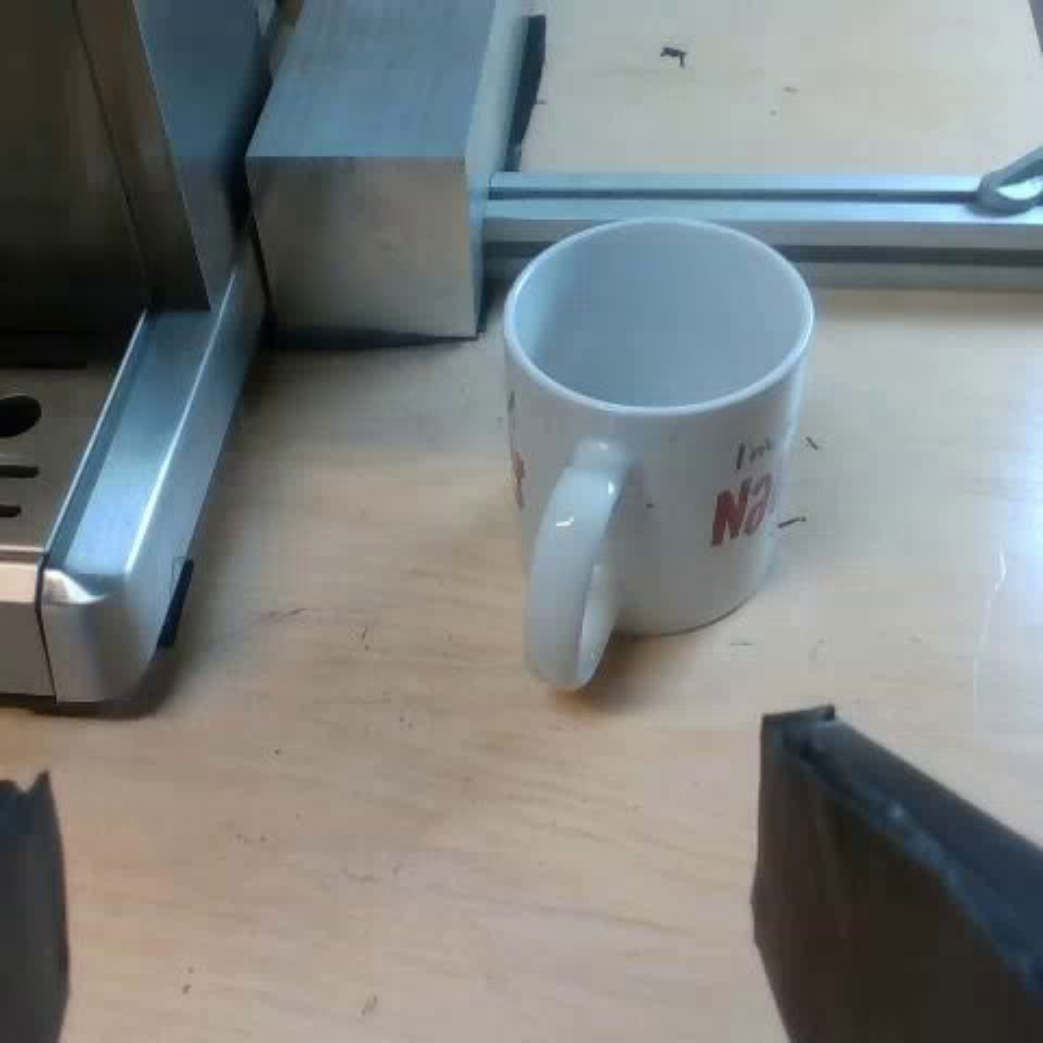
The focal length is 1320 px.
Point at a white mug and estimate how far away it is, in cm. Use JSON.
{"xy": [657, 424], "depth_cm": 33.5}
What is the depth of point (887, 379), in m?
0.465
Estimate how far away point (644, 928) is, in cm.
34.5
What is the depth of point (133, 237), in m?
0.431
